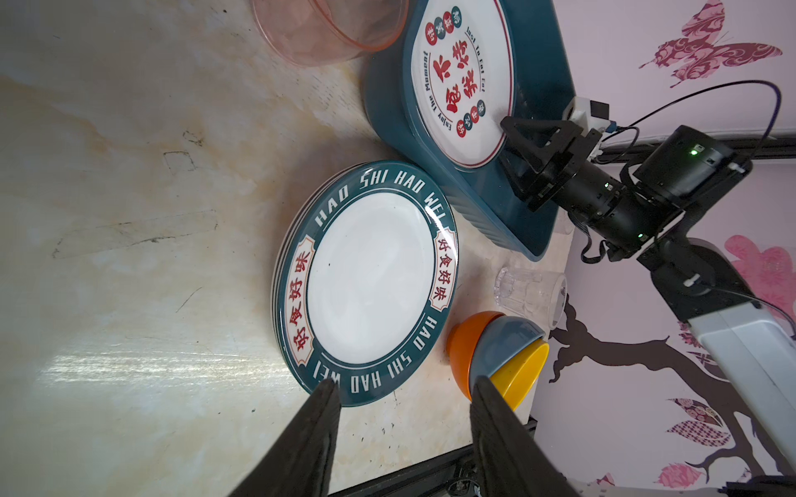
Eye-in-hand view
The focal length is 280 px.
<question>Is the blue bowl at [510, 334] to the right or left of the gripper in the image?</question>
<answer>right</answer>
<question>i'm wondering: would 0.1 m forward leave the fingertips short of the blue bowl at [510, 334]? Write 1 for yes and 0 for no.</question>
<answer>1</answer>
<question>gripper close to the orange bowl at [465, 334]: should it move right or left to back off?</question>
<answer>left</answer>
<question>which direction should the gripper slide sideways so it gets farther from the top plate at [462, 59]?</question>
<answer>left</answer>
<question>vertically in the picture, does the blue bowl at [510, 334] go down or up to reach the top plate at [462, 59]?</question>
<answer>up</answer>
